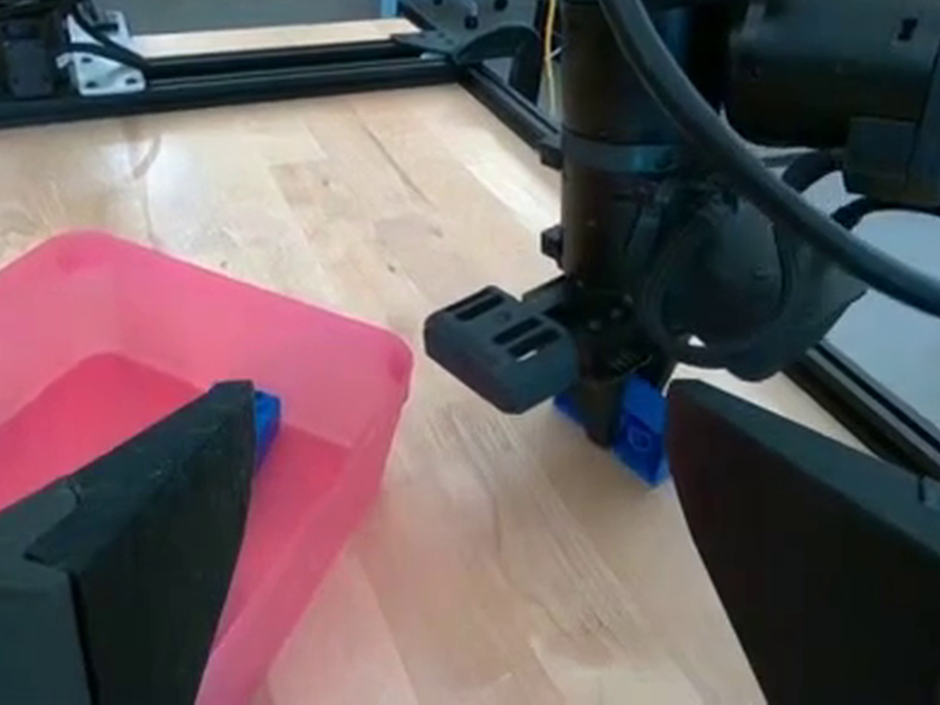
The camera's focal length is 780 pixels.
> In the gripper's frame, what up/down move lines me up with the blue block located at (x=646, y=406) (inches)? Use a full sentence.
The up/down offset of the blue block located at (x=646, y=406) from the tool axis, in the gripper's frame, is 4.5 inches down.
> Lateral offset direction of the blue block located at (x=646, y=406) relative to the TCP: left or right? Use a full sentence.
To bring the tool in line with the blue block located at (x=646, y=406), nudge it right.
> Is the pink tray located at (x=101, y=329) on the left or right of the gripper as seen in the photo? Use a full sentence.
The pink tray lies to the gripper's left.
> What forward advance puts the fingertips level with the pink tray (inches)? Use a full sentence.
Counting only the direction the gripper points, the pink tray is ahead of the jaw tips by 10.0 inches.
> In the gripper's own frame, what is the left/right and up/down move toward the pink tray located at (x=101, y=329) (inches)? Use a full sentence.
To center the pink tray located at (x=101, y=329) on the tool axis, the gripper moves 6.0 inches left and 4.0 inches down.
